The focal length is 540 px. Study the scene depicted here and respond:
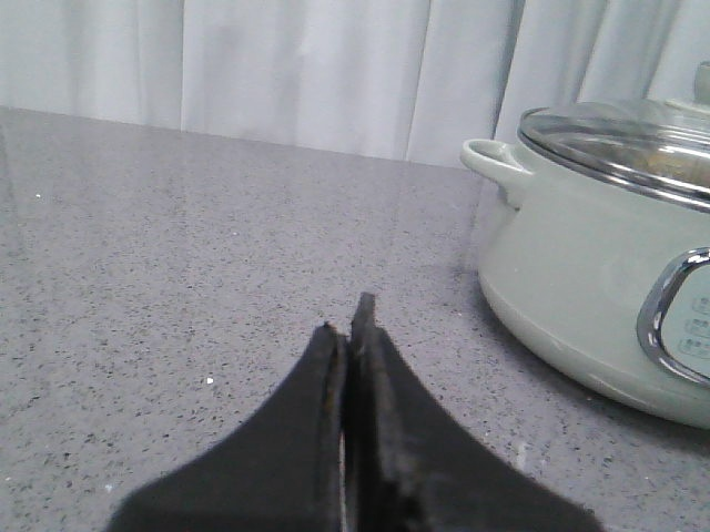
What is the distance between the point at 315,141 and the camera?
780 mm

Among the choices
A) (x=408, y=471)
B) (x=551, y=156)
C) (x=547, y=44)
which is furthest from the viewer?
(x=547, y=44)

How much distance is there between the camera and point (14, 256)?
40.2 centimetres

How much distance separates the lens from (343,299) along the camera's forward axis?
0.399 meters

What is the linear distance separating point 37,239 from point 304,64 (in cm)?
42.3

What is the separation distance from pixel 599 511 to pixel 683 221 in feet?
0.464

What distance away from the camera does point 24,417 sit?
0.263 meters

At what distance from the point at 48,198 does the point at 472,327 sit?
397 millimetres

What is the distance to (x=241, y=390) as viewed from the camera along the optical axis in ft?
0.972

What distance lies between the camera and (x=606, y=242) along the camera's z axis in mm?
289

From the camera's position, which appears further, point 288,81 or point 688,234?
point 288,81

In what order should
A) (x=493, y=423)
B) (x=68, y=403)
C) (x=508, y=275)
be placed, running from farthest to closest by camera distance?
(x=508, y=275) → (x=493, y=423) → (x=68, y=403)

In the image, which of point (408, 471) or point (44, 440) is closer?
point (408, 471)

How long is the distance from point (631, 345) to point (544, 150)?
0.391ft

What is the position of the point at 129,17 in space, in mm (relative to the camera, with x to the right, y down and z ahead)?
(-291, -288, 705)

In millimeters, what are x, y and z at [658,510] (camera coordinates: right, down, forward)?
(140, 125, 254)

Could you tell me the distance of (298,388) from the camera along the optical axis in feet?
0.300

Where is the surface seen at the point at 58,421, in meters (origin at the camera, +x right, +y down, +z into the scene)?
(-0.142, 0.086, 0.262)

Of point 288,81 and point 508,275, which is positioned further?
point 288,81

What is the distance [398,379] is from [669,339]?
0.233m

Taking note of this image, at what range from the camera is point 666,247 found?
269 millimetres

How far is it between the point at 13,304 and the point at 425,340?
26.4 centimetres

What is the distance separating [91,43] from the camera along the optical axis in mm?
722
